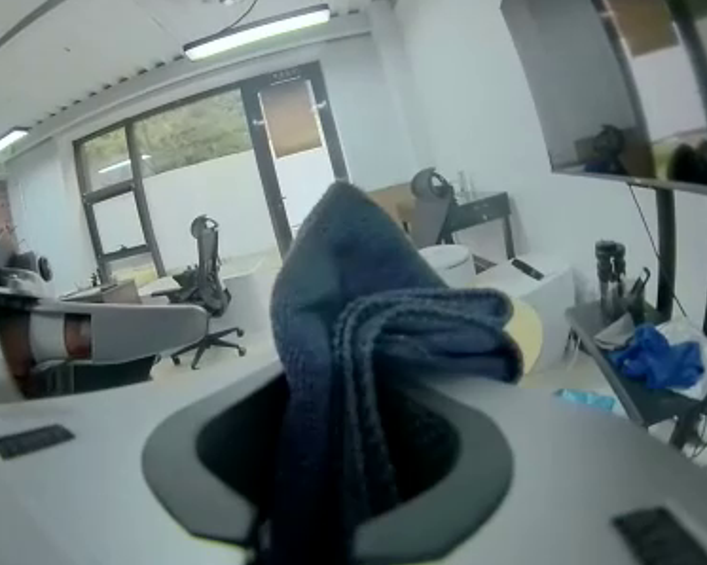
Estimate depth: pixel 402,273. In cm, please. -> 10.1 centimetres or so.
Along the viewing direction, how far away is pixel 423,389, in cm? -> I'd estimate 8.3 centimetres.
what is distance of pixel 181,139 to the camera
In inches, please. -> Depth: 105.9 inches.
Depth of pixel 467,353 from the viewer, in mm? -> Depth: 99 millimetres.
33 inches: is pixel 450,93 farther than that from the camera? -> yes
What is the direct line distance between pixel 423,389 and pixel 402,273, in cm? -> Around 3.8 centimetres.
